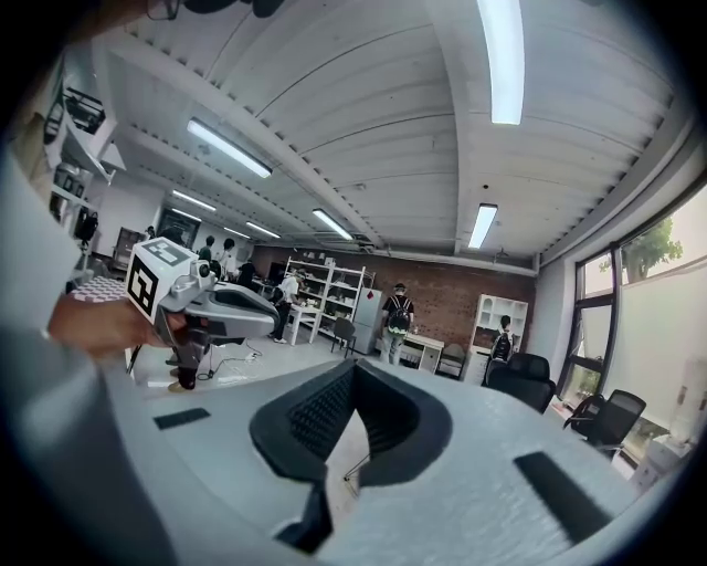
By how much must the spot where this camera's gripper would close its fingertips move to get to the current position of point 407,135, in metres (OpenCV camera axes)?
(0.510, -1.453, 1.177)

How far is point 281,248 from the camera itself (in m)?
5.81

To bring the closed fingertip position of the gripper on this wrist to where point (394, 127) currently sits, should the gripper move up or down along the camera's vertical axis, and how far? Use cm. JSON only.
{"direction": "up", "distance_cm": 149.1}

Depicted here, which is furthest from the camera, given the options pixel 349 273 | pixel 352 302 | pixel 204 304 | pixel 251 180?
pixel 349 273

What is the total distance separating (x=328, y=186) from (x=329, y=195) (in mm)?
148

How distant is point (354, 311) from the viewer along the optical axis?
3976 mm

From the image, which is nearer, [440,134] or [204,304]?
[204,304]

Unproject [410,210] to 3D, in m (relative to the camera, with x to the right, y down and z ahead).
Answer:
(0.949, -1.194, 2.677)

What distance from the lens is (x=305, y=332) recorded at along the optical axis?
430.5cm

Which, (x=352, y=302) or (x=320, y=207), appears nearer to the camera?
(x=320, y=207)

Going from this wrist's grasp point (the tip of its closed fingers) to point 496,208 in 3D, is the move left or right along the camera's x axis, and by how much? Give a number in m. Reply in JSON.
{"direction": "right", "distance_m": 1.520}

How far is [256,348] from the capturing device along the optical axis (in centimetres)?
253.4

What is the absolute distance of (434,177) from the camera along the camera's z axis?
1750 millimetres

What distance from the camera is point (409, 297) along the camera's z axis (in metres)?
3.98

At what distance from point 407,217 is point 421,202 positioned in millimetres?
583

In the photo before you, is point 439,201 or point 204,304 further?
point 439,201

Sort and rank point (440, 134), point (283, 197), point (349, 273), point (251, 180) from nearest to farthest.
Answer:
point (440, 134), point (251, 180), point (283, 197), point (349, 273)

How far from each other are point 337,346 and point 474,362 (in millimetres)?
2914

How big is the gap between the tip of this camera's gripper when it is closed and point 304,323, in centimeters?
525.7

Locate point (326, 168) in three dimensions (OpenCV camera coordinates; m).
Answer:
(-0.402, -1.568, 2.085)

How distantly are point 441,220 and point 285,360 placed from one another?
356.4 cm

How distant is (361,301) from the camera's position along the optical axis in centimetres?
393.8

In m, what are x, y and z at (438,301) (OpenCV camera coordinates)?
(1.916, 0.488, 3.626)

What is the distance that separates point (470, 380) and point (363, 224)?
379.6 cm

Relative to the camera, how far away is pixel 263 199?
11.265ft

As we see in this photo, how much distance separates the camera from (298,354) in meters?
2.86

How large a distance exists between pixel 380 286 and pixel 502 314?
2.90m
